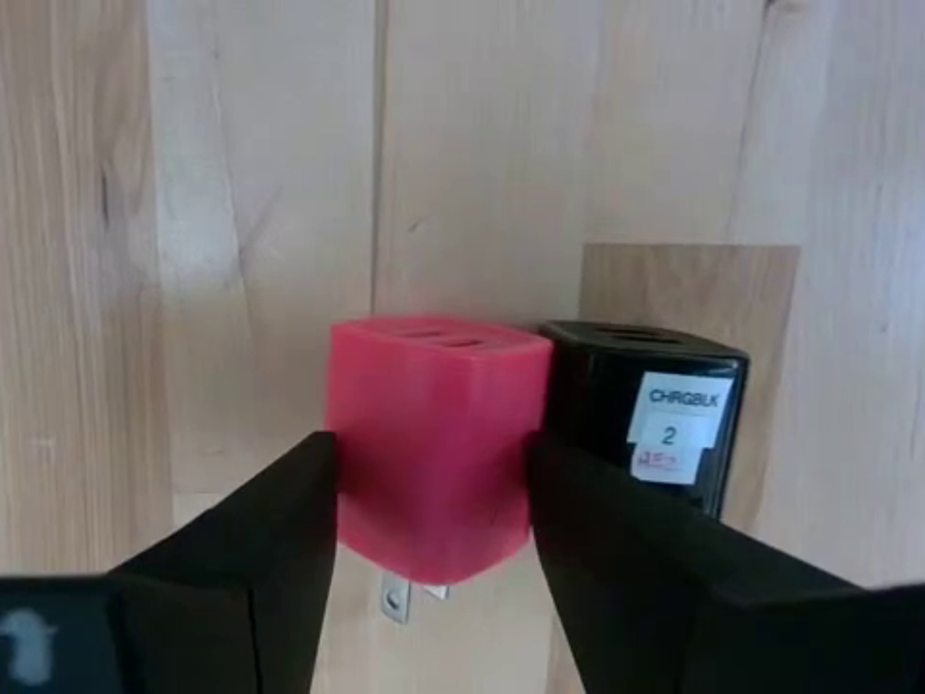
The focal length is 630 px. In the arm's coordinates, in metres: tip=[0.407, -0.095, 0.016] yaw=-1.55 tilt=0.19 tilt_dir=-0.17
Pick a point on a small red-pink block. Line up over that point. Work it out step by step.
Small red-pink block: pixel (434, 444)
Where the gripper would land: (439, 461)
Gap right in the picture ≈ -0.002 m
Gap up in the picture ≈ 0.008 m
Picture right, in the arm's axes = (cos(yaw), sin(yaw)) = (cos(-1.55), sin(-1.55)) = (0.021, -1.000)
Picture up, in the arm's axes = (-sin(yaw), cos(yaw)) = (1.000, 0.021)
Move = gap right × picture right + gap up × picture up = -0.002 × (0.021, -1.000) + 0.008 × (1.000, 0.021) = (0.008, 0.002) m
New position = tip + move = (0.407, -0.095) + (0.008, 0.002) = (0.415, -0.093) m
Length of the move = √(0.008² + 0.002²) = 0.008 m
Lined up before moving (within 0.02 m)? 0.008 < 0.02, so yes
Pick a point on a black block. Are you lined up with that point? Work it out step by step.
Black block: pixel (667, 417)
Where the gripper would land: (439, 461)
Gap right in the picture ≈ 0.033 m
Gap up in the picture ≈ 0.012 m
Picture right, in the arm's axes = (cos(yaw), sin(yaw)) = (cos(-1.55), sin(-1.55)) = (0.021, -1.000)
Picture up, in the arm's axes = (-sin(yaw), cos(yaw)) = (1.000, 0.021)
Move = gap right × picture right + gap up × picture up = 0.033 × (0.021, -1.000) + 0.012 × (1.000, 0.021) = (0.013, -0.033) m
New position = tip + move = (0.407, -0.095) + (0.013, -0.033) = (0.420, -0.128) m
Length of the move = √(0.013² + (-0.033)²) = 0.035 m
Lined up (within 0.02 m)? 0.035 ≥ 0.02, so no
